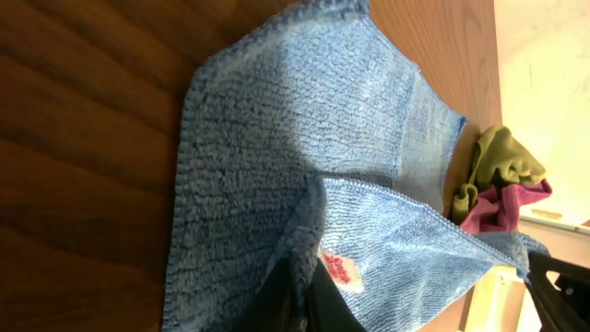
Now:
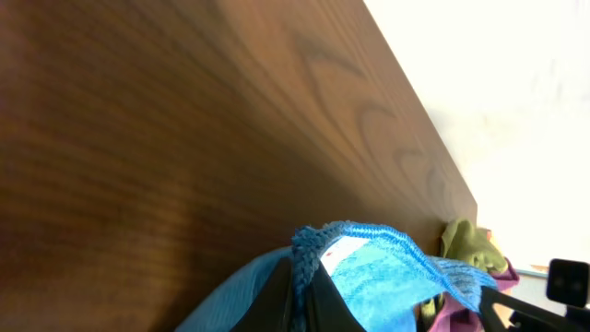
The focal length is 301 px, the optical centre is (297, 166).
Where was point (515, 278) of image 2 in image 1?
[547, 191]
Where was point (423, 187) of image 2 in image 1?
[474, 75]
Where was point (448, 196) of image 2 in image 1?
[488, 104]
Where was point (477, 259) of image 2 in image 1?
[513, 167]
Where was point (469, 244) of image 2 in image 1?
[507, 150]
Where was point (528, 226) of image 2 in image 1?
[549, 161]
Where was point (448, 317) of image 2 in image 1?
[478, 216]
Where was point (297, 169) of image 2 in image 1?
out of view
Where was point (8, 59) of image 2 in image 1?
out of view
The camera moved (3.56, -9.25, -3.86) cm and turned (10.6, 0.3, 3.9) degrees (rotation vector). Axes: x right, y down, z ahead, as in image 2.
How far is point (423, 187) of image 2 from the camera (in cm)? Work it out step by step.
In image 1: (474, 75)
Lens distortion: small
With the camera's turn undone = (474, 75) rotated by (-10.6, -0.3, -3.9) degrees = (460, 122)
Disparity in y = 122 - 187 = -65 px
Pixels from centre = 122 - 166 = -44 px
Depth = (focal length * move down - pixels from centre * move ahead) / disparity = (301 * (-9.25) - (-44) * (-3.86)) / (-65) = (-2784.25 - 169.84) / (-65) = -2954.09 / (-65) = 45.4 cm
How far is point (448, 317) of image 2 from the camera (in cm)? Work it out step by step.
In image 1: (478, 216)
Lens distortion: small
With the camera's turn undone = (478, 216) rotated by (-10.6, -0.3, -3.9) degrees = (489, 262)
Disparity in y = 262 - 317 = -55 px
Pixels from centre = 262 - 166 = 96 px
Depth = (focal length * move down - pixels from centre * move ahead) / disparity = (301 * (-9.25) - 96 * (-3.86)) / (-55) = (-2784.25 - (-370.56)) / (-55) = -2413.69 / (-55) = 43.9 cm
